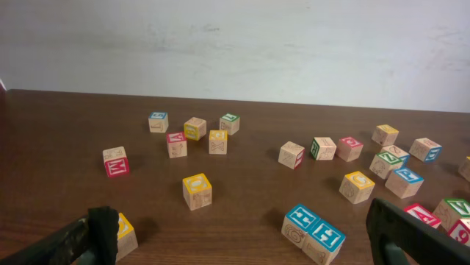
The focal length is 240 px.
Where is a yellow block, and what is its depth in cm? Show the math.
Location: (196, 182)
Edge pixels: (186, 186), (207, 180)
Span in the image = √((207 - 186)² + (186 - 180)²) = 22 px
Real span ≈ 2.8 cm
Depth = focal length · real span / span in the image = 240 · 2.8 / 22 = 30.5 cm
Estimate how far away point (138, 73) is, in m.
0.593
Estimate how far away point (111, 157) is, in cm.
34.5
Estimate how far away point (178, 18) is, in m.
0.531
